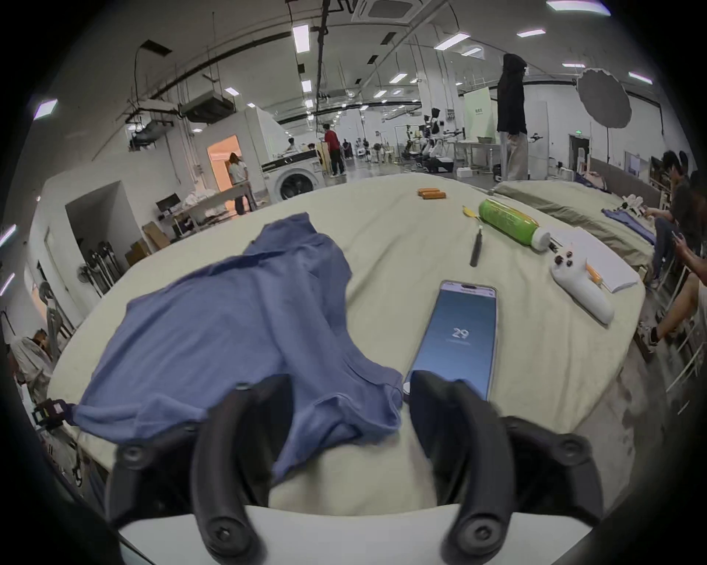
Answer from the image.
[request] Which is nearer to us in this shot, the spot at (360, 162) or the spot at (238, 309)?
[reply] The spot at (238, 309)
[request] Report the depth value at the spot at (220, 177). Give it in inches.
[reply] 217.2 inches
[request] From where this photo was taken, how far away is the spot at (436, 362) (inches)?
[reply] 6.4 inches
